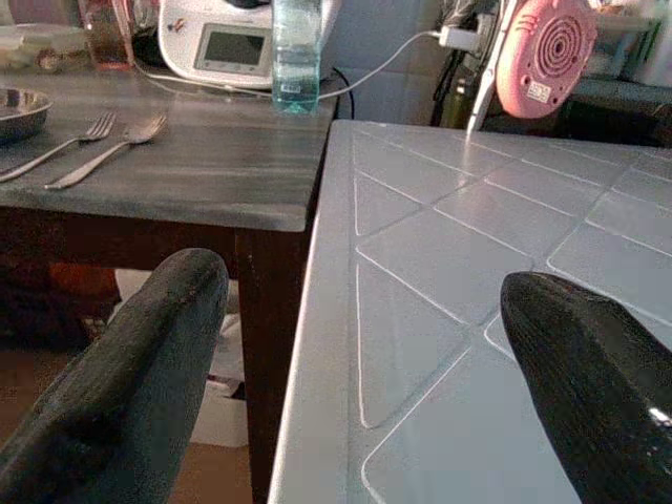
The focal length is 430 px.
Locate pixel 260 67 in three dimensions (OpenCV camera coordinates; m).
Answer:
(-0.120, -0.284, 0.657)

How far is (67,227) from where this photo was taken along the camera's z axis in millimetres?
367

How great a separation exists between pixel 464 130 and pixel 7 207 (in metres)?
0.547

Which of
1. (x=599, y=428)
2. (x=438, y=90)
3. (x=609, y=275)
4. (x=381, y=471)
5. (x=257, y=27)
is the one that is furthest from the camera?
(x=438, y=90)

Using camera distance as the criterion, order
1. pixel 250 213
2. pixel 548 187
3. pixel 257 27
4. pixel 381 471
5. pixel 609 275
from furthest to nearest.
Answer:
1. pixel 257 27
2. pixel 548 187
3. pixel 250 213
4. pixel 609 275
5. pixel 381 471

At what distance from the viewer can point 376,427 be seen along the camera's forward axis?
17.4 cm

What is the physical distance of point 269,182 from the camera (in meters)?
0.388

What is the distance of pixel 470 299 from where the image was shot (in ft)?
0.843

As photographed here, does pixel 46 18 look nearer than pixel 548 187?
No

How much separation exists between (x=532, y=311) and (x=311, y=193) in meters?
0.302

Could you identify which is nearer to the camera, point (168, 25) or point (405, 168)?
point (405, 168)

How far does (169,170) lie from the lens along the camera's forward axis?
0.394 m

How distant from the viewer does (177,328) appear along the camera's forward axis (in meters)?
0.071

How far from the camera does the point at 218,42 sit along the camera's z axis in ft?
2.199

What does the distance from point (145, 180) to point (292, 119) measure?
0.857ft

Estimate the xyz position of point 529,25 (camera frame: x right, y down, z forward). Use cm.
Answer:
(22.6, -26.6, 49.9)

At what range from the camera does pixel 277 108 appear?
0.610m

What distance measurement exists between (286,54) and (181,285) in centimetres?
55.7

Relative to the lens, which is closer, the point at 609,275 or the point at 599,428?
the point at 599,428

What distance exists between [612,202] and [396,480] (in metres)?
0.387

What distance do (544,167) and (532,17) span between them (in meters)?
0.178

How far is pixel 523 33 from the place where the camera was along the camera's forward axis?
502mm

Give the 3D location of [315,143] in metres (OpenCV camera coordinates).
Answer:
(-0.027, -0.126, 0.498)
